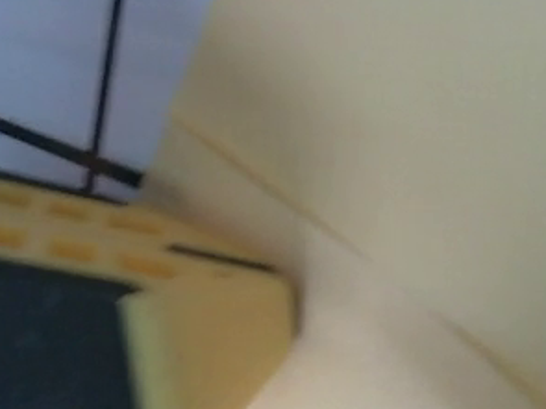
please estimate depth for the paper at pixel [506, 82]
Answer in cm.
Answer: 11.3 cm
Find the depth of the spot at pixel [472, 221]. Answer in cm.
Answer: 11.6 cm
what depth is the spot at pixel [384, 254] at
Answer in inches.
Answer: 4.9 in
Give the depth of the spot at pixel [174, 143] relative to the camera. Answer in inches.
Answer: 6.0 in
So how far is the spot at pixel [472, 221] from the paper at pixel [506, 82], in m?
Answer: 0.021 m
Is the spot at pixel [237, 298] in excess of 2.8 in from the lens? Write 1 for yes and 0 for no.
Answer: 1
